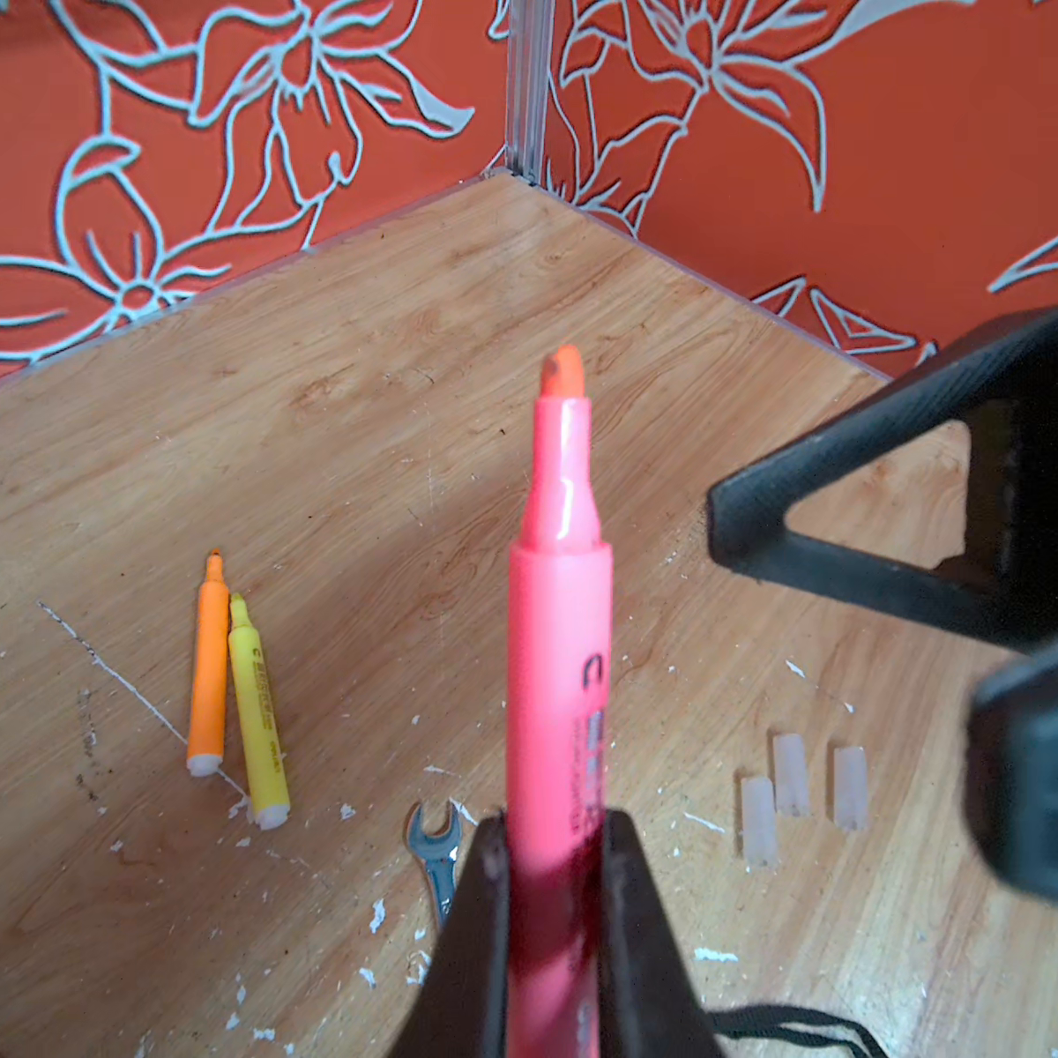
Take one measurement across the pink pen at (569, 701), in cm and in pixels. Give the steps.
Actual size ≈ 1.4 cm
Opposite edges: (508, 701), (606, 702)
Size in the image = √((606 − 508)² + (702 − 701)²) = 98 px
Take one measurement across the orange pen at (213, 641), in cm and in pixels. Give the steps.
Actual size ≈ 11.8 cm
Opposite edges: (203, 775), (220, 554)
Size in the image = √((220 − 203)² + (775 − 554)²) = 222 px
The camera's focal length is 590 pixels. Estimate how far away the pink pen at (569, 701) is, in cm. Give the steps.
Distance from the camera = focal length × actual size / size in the image = 590 × 1.4 / 98 = 8.4 cm
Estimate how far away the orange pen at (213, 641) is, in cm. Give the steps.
Distance from the camera = focal length × actual size / size in the image = 590 × 11.8 / 222 = 31.4 cm
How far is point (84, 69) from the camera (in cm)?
40.0
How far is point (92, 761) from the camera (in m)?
0.289
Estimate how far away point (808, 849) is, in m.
0.293
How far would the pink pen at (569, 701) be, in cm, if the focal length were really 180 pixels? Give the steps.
Distance from the camera = focal length × actual size / size in the image = 180 × 1.4 / 98 = 2.6 cm
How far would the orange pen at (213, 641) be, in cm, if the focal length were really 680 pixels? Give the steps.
Distance from the camera = focal length × actual size / size in the image = 680 × 11.8 / 222 = 36.1 cm
